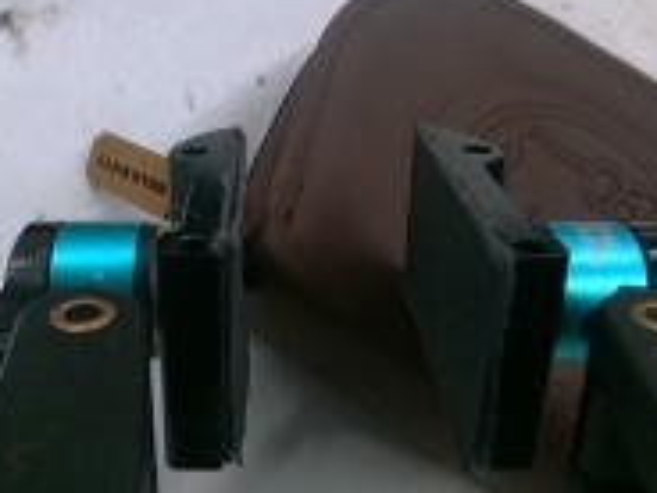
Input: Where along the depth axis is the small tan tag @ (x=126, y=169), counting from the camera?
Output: 13.6 centimeters
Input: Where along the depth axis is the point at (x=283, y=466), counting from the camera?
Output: 12.8 centimeters
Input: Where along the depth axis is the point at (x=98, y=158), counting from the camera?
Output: 13.7 centimeters
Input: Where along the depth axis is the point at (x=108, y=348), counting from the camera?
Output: 6.7 centimeters
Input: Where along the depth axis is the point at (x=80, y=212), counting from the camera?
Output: 13.4 centimeters
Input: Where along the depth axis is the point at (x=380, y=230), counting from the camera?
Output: 12.7 centimeters
